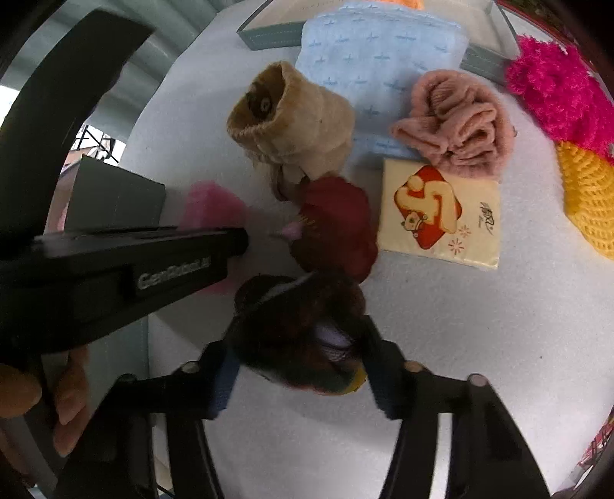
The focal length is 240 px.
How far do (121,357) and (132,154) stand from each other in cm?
25.5

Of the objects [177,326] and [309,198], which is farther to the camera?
[177,326]

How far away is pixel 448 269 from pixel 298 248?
89 millimetres

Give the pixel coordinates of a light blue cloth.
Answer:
[376, 50]

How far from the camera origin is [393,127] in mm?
90

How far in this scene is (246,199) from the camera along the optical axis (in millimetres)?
166

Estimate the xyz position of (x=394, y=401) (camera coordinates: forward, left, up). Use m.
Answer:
(0.062, -0.030, -0.045)

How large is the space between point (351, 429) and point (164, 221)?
0.764 feet

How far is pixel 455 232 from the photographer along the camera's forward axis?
10.2cm

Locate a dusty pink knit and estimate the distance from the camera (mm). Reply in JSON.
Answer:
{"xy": [456, 123], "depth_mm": 73}

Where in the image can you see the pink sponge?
(211,207)

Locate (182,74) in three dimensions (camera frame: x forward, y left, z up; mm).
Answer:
(228, 172, 272)

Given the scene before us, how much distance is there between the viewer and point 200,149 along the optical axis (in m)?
0.189

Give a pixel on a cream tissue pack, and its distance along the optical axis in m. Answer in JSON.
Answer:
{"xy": [438, 214], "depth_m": 0.104}

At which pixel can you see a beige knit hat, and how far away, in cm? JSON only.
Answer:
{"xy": [295, 119], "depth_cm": 8.2}

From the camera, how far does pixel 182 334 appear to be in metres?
0.178

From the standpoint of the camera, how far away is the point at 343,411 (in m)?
0.132

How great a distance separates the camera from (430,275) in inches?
4.83

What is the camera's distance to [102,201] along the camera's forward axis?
0.439ft

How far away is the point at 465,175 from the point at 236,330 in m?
0.131

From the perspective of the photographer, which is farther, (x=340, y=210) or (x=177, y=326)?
(x=177, y=326)

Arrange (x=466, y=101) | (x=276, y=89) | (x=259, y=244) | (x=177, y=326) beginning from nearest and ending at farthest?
(x=466, y=101)
(x=276, y=89)
(x=259, y=244)
(x=177, y=326)
